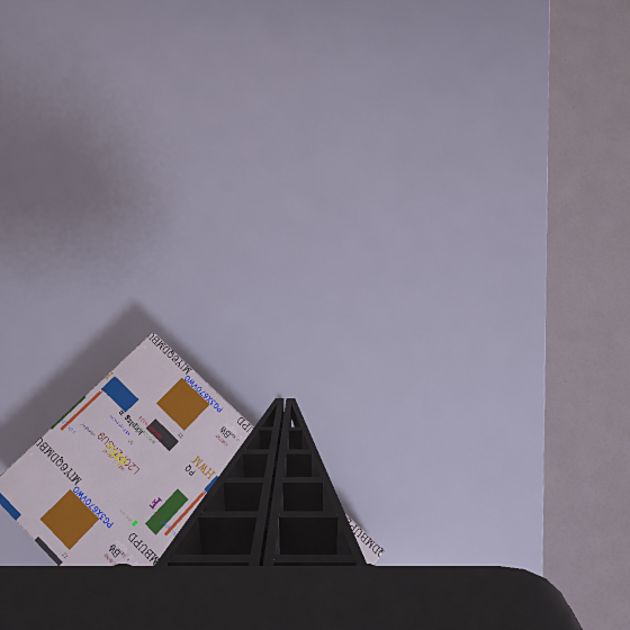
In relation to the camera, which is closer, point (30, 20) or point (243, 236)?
point (243, 236)

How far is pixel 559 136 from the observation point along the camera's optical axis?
1421 mm

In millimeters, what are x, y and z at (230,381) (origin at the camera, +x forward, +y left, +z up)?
(329, 57, -45)

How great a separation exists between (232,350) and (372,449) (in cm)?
11.5

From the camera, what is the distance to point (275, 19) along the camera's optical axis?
0.41 m

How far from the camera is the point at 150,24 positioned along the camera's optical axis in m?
0.40

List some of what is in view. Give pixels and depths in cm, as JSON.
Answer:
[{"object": "box", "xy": [129, 464], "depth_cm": 27.2}]

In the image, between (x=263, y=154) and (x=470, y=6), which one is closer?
(x=263, y=154)

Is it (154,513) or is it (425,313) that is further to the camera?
(425,313)

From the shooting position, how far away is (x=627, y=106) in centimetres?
147.3

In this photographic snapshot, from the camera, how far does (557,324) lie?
4.133ft

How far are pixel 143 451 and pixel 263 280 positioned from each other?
0.458 feet

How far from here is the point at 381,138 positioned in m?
0.39

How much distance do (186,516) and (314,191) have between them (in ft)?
0.79

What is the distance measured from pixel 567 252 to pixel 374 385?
119.0 cm

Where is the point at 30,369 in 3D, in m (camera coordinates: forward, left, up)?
(0.320, 0.185, -0.035)

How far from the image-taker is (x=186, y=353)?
332 millimetres

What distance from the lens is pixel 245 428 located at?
0.28 meters
